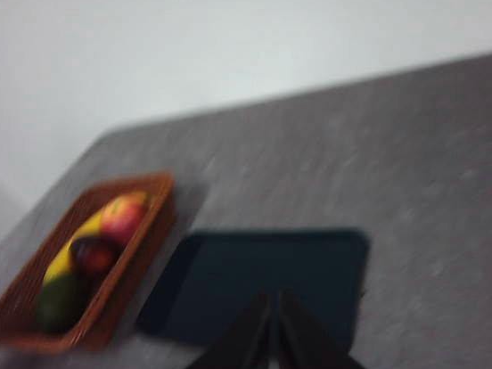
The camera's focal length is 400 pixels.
The black tray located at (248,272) sits on which side of the fingers, left or right?
I'd say left.
Tool tip moves 16 cm along its heading. Still short of the black tray afterwards? Write 1 for yes and 0 for no.
1
Compute the distance from the fingertips to the brown wicker basket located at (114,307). [centimetres]
Roughly 43.7 cm.
